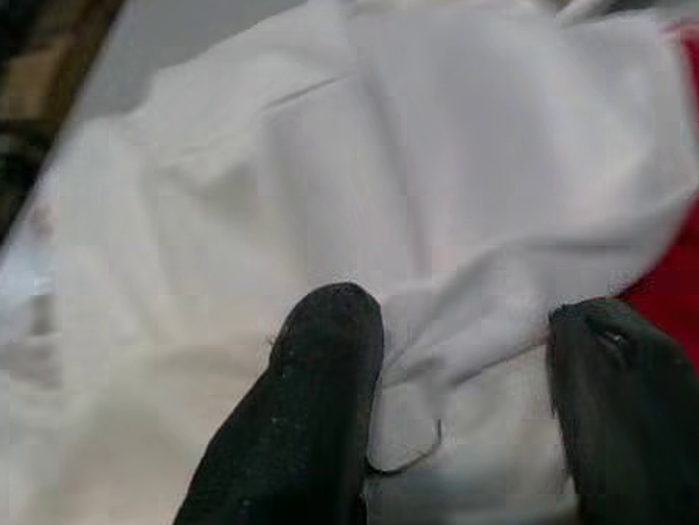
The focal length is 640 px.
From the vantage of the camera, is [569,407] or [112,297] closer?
[569,407]

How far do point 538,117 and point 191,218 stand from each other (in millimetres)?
75

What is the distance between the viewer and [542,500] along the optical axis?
85mm

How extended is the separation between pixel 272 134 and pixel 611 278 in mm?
69

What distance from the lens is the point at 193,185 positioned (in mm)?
135

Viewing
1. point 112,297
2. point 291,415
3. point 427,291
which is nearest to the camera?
point 291,415

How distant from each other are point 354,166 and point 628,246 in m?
0.05

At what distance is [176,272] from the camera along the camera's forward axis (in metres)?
0.13

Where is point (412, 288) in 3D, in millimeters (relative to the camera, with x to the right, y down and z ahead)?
(11, 4, 105)

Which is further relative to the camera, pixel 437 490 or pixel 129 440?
pixel 129 440

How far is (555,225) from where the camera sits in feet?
0.37

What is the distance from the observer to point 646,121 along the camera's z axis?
130 mm

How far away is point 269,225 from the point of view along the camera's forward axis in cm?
12.2

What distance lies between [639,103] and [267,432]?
11.2 centimetres

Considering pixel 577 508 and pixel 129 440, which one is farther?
pixel 129 440

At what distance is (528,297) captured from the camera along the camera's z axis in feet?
0.34

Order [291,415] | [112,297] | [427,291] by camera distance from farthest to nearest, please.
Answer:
1. [112,297]
2. [427,291]
3. [291,415]

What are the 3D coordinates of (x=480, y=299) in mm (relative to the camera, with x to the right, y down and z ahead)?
(22, 6, 105)

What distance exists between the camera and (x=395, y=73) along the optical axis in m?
0.13

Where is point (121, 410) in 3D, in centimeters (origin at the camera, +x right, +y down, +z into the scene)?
(-4.3, 2.8, 12.5)

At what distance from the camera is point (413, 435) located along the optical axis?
0.303ft

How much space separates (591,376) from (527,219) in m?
0.04

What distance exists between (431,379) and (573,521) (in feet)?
0.09
